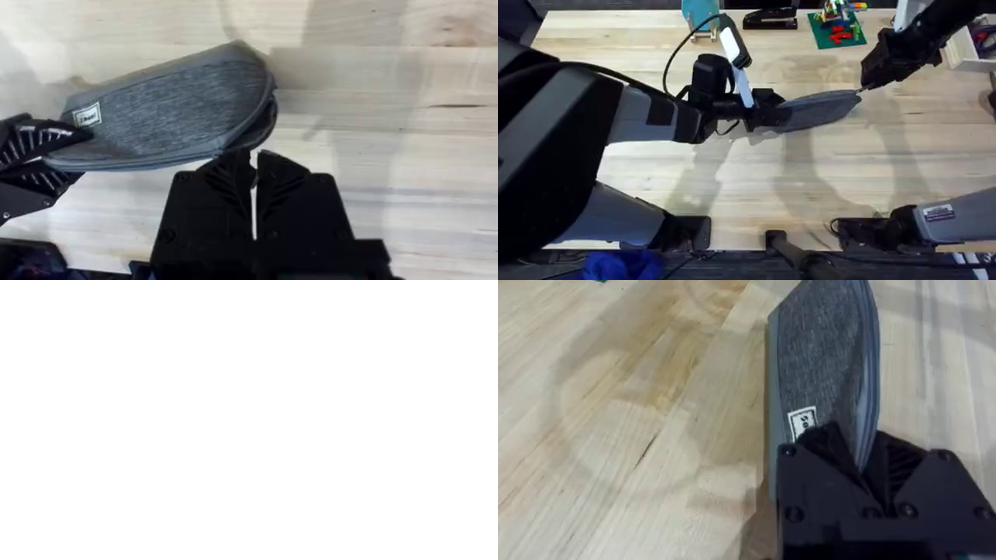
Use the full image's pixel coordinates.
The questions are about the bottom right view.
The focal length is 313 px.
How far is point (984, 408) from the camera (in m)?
0.338
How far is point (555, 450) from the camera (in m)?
0.220
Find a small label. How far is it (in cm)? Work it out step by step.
Pixel: (800, 424)
Edge pixels: (790, 426), (816, 420)
Size in pixels = sqrt((816 - 790)^2 + (426 - 420)^2) = 27 px
True size ≈ 1.7 cm
Depth = focal length * true size / size in pixels = 313 * 1.7 / 27 = 19.7 cm
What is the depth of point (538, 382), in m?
0.246
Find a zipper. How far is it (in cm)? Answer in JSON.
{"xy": [868, 345], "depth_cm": 18.5}
